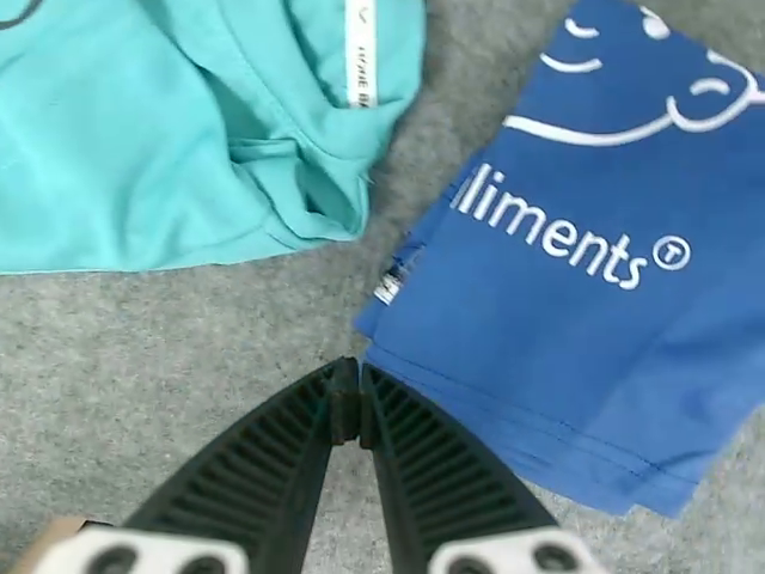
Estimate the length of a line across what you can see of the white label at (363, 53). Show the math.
Real size: about 1.0 cm
Edge pixels: (345, 53), (375, 53)
Apparent size = 375 - 345 = 30 px
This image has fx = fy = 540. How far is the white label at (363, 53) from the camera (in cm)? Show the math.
Depth = focal length * real size / apparent size = 540 * 1.0 / 30 = 18.0 cm
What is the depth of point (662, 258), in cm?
20.2
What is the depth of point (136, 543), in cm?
7.2
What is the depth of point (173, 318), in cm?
23.6
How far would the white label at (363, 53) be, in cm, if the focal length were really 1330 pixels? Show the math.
Depth = focal length * real size / apparent size = 1330 * 1.0 / 30 = 44.3 cm
